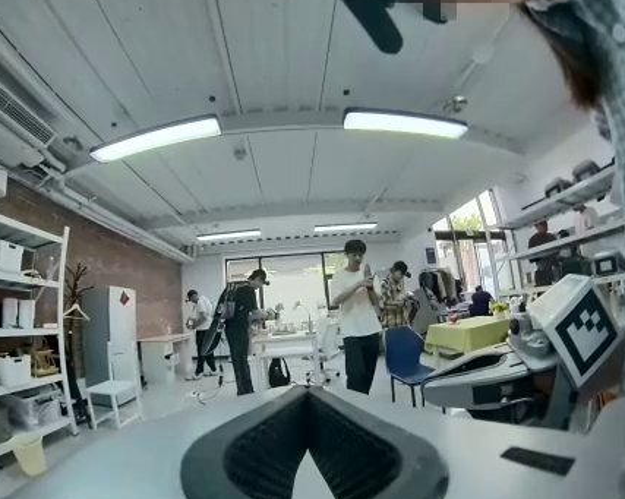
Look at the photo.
Q1. Now find how far pixel (441, 192) is from pixel (303, 233). Report lengths in metres. Return JSON.
A1. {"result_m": 3.11}

Q2. Using depth, how far is pixel (463, 120) from pixel (303, 211) (metres)? Return JSON.
A2. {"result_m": 2.64}

Q3. Which is farther away in this picture, pixel (441, 100) or pixel (447, 224)? Return JSON.
A3. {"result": "pixel (447, 224)"}

